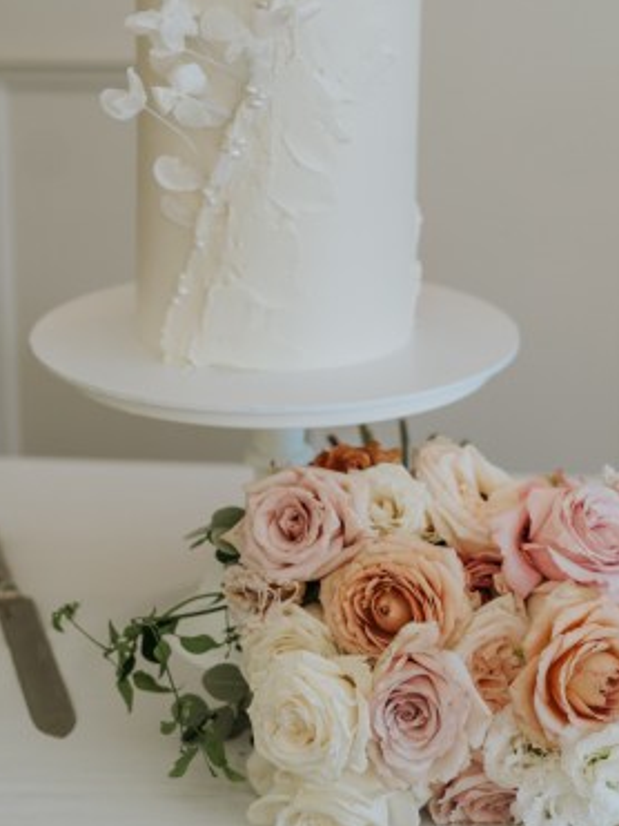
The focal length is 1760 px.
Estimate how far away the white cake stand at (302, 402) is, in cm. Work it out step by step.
Edges: (31, 351), (518, 351)
Actual span ≈ 31.4 cm
Apparent span = 518 - 31 = 487 px
Depth = focal length · actual span / apparent span = 1760 · 31.4 / 487 = 113.5 cm
